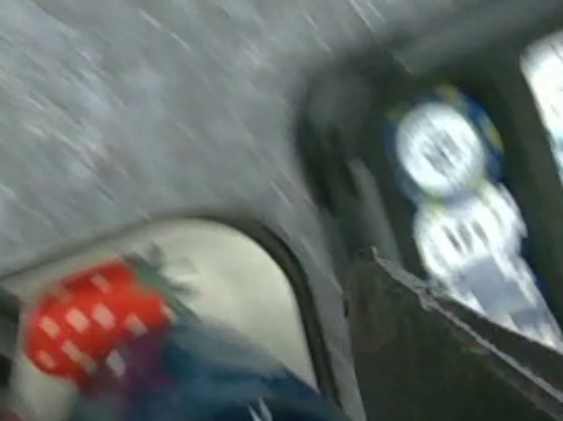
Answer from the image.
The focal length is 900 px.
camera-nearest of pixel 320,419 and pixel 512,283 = pixel 320,419
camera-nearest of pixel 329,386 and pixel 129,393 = pixel 129,393
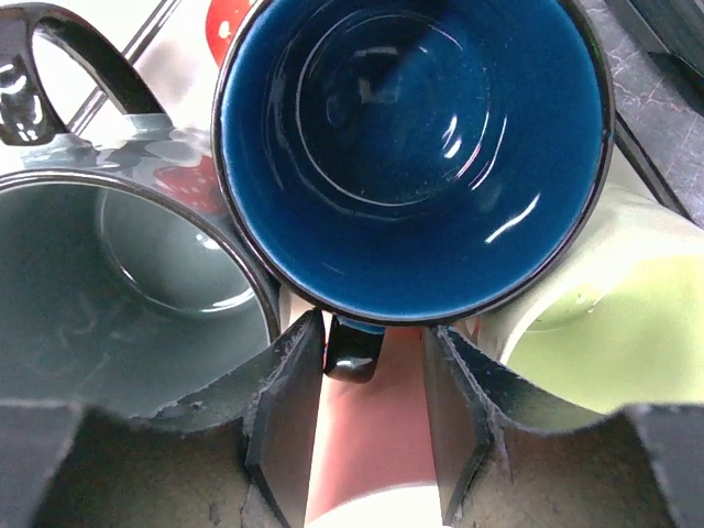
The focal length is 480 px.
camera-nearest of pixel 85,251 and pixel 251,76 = pixel 251,76
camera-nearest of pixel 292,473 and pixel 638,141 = pixel 292,473
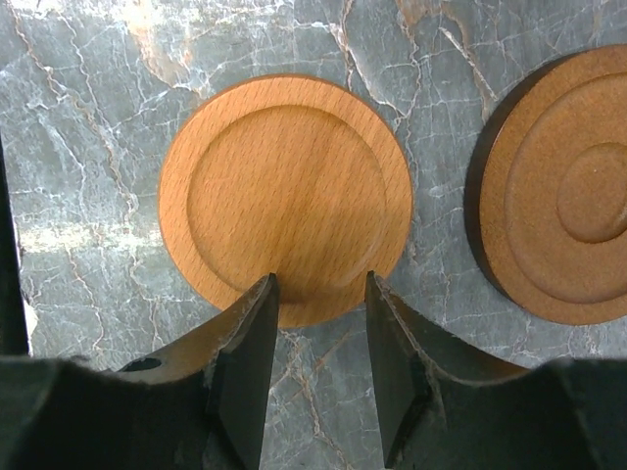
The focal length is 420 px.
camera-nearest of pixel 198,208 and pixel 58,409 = pixel 58,409
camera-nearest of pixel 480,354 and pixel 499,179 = pixel 480,354
